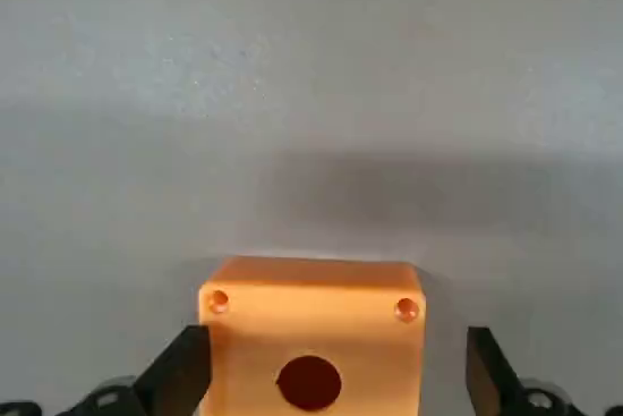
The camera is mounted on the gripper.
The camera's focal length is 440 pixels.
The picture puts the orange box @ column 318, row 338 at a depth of 0.150 metres.
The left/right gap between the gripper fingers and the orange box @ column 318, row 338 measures 0.007 metres to the left.
